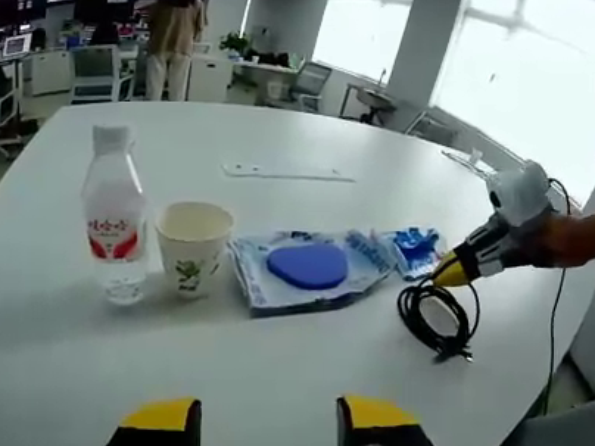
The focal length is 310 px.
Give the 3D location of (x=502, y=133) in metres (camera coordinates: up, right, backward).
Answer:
(0.814, 1.742, -2.152)

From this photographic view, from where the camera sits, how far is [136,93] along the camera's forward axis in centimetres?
244.4

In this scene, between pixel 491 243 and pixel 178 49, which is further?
pixel 178 49

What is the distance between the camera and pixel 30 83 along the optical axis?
320.8cm

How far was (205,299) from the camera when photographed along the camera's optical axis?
298mm

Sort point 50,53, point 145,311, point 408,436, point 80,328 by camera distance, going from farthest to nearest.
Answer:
point 50,53, point 145,311, point 80,328, point 408,436

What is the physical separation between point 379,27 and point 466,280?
388.7 cm

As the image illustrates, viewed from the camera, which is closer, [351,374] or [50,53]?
[351,374]

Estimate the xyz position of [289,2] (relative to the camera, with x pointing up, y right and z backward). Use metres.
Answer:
(4.079, -0.040, -4.672)

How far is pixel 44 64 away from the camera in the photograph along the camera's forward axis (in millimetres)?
3176

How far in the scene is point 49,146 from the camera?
0.511m

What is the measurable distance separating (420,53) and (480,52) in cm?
65.8

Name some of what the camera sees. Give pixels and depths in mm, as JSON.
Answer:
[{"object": "worktop", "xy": [276, 386], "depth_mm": 238}]

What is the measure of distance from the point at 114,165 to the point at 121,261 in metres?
0.083

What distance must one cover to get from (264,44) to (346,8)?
2.223 metres

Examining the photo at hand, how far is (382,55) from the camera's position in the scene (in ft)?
10.639

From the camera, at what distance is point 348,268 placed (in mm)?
395

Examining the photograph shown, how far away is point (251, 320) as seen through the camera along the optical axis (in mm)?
293
